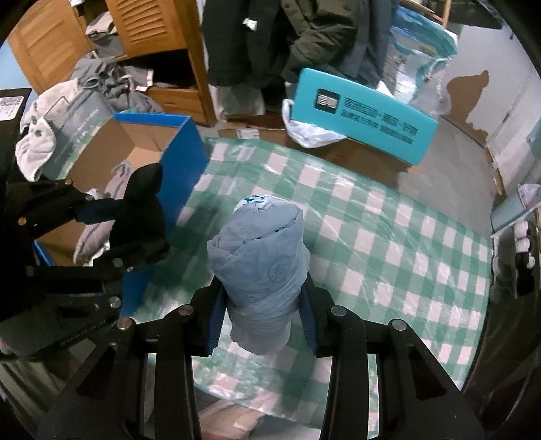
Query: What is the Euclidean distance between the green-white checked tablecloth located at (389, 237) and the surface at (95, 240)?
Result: 47 centimeters
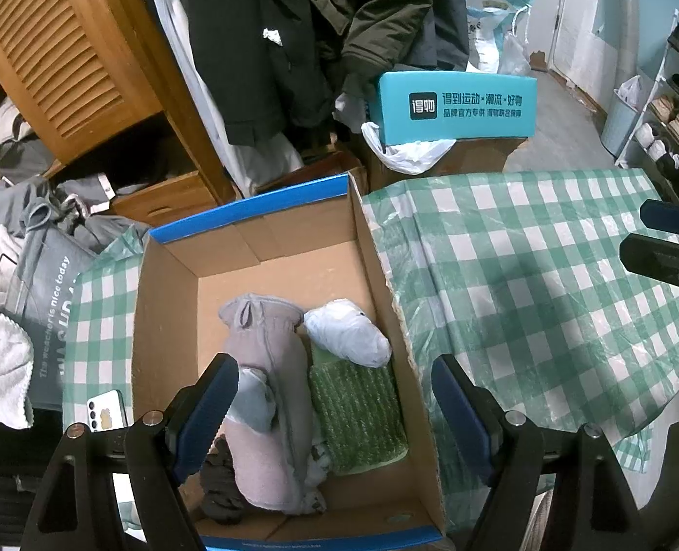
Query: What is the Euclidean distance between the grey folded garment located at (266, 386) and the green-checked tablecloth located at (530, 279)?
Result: 32 centimeters
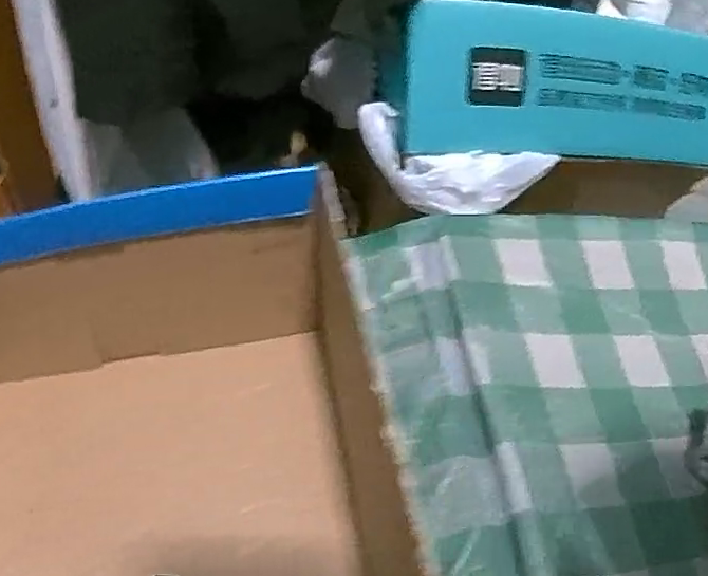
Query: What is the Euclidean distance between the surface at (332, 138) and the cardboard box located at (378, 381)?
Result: 70 centimeters
